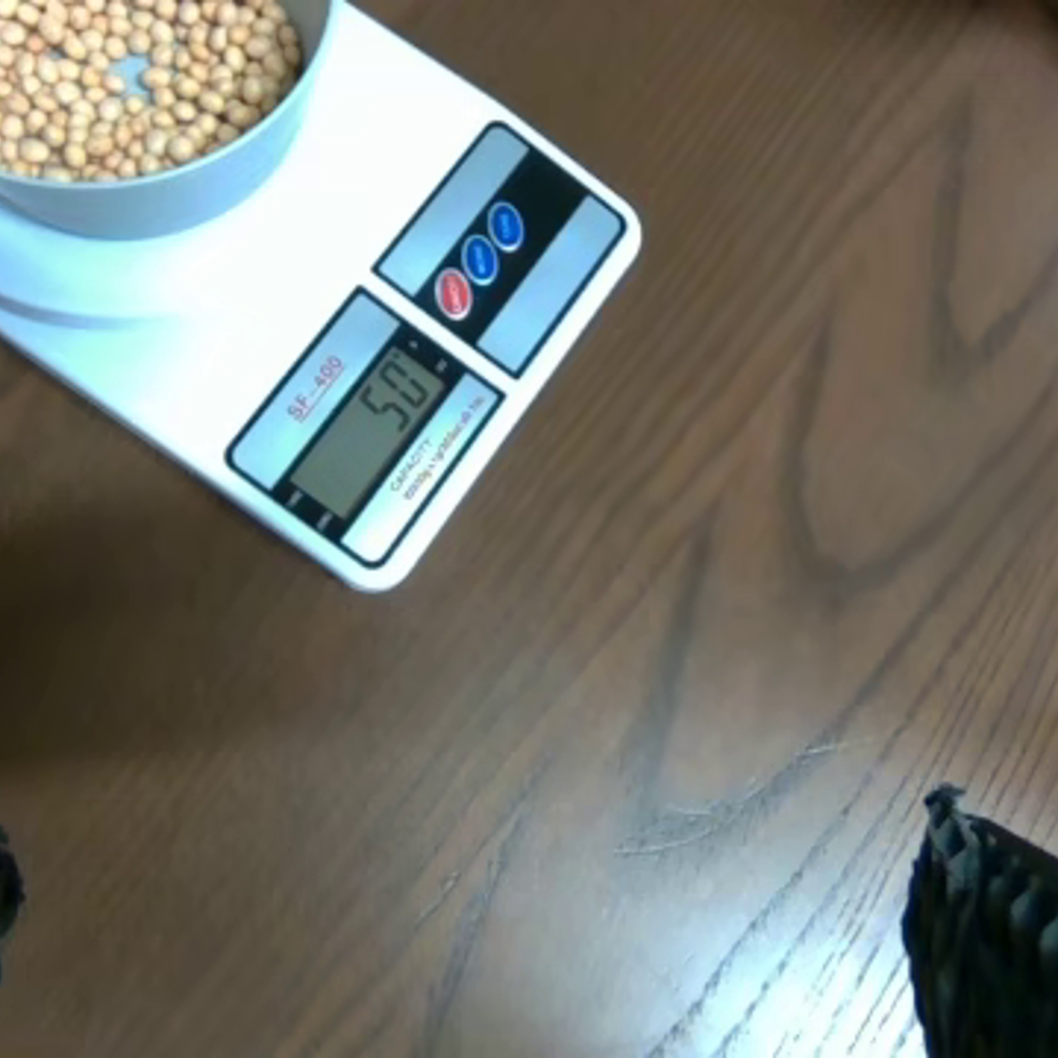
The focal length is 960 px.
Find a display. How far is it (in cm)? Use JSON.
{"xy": [392, 401], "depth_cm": 28.2}
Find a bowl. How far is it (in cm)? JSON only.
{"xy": [72, 207], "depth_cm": 22.8}
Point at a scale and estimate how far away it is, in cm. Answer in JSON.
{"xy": [321, 339], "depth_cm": 28.0}
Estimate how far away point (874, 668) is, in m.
0.300
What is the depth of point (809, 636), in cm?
30.0
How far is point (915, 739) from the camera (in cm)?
29.6
